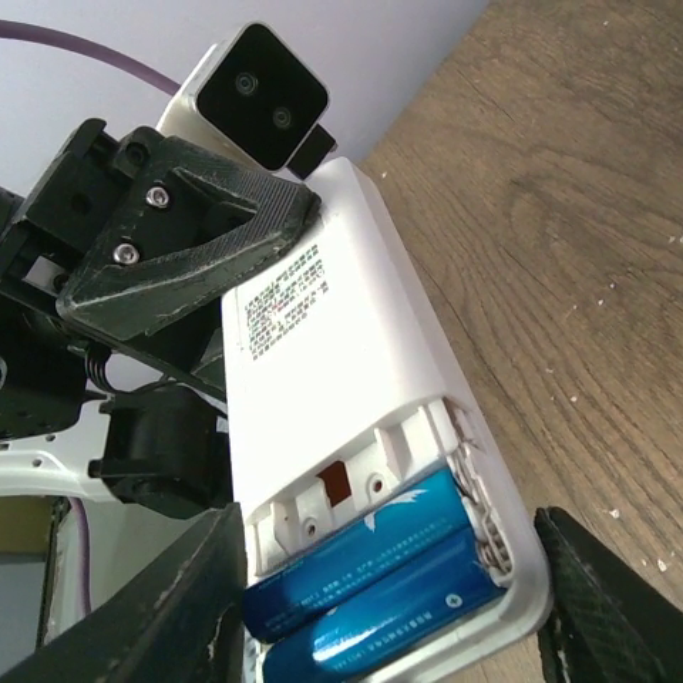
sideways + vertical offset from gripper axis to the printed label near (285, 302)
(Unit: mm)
Left by 30 millimetres, up by 24 millimetres.
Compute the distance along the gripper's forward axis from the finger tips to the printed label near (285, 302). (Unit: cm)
Around 5.1 centimetres.
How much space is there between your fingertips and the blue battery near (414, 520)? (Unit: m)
Around 0.013 metres.
